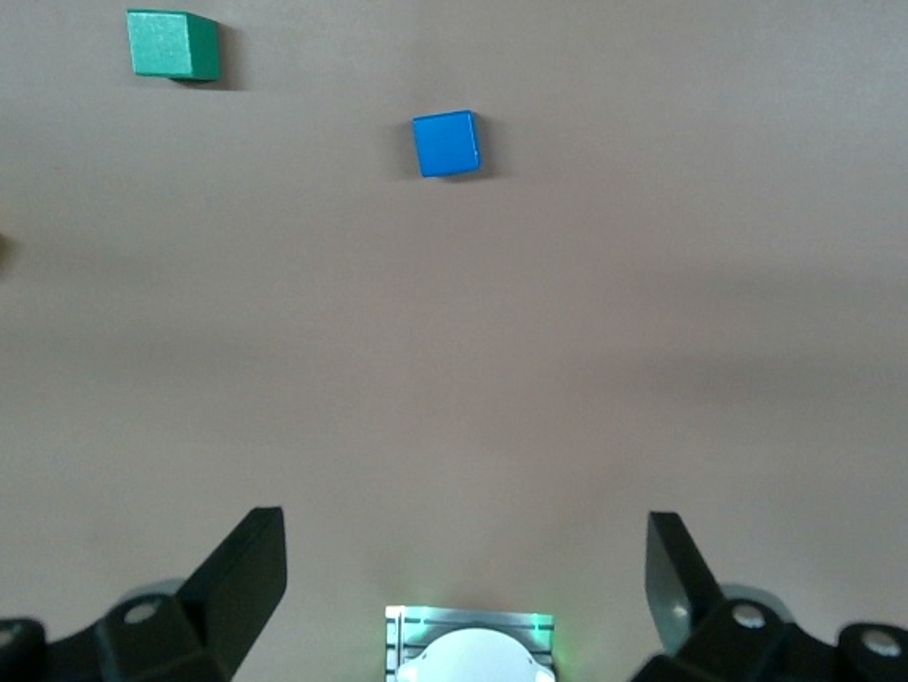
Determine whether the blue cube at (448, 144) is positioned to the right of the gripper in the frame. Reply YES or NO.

NO

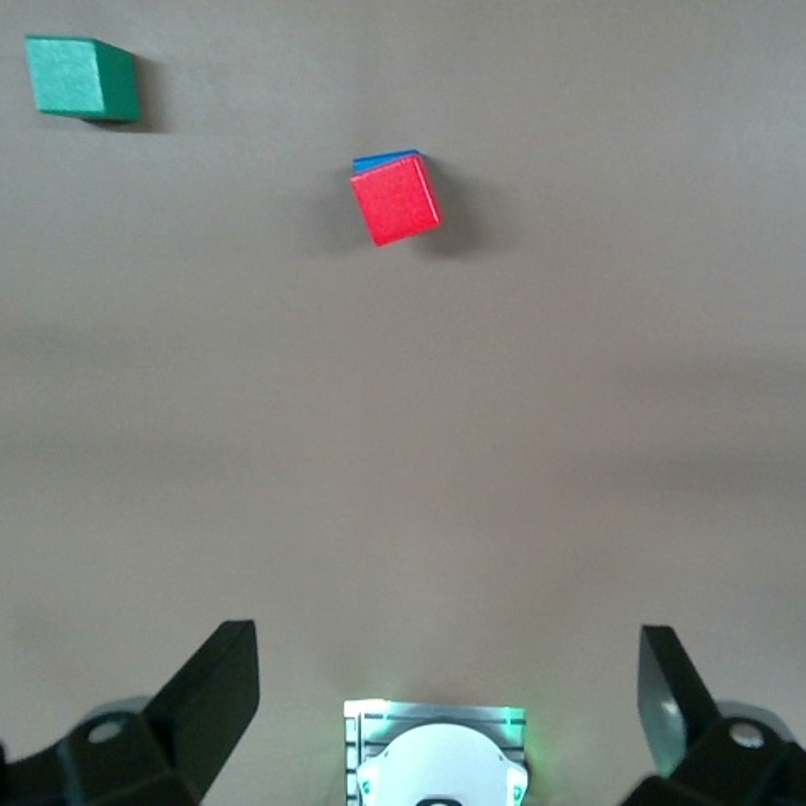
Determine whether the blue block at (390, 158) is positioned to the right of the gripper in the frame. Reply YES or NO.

NO

